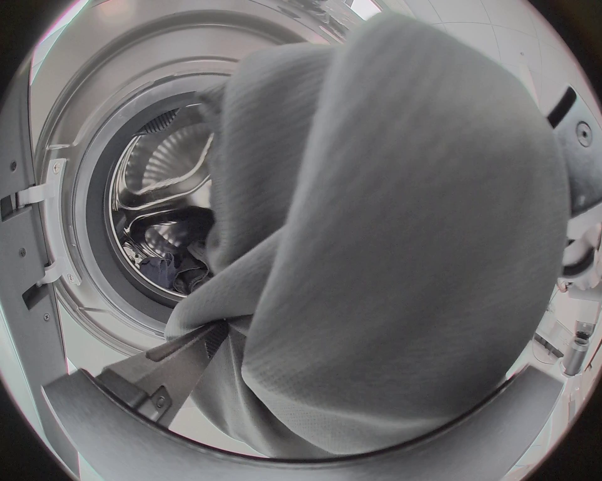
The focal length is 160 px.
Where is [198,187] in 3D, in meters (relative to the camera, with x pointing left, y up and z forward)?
(0.241, 0.127, 0.340)

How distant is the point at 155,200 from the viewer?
1.010 feet

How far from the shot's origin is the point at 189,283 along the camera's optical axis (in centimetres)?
24.3

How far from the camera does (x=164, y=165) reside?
29.2cm

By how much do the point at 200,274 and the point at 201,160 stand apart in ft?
0.860

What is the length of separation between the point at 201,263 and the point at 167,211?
19.9cm

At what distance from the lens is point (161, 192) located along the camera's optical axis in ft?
1.011

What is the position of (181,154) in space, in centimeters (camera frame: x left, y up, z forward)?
(27.9, 20.2, 30.1)

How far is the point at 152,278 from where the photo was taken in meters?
0.208

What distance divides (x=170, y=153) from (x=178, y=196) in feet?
0.352

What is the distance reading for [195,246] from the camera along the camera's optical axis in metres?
0.288

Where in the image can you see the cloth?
(388, 250)

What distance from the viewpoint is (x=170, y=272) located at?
9.32 inches

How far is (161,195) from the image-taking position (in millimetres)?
310
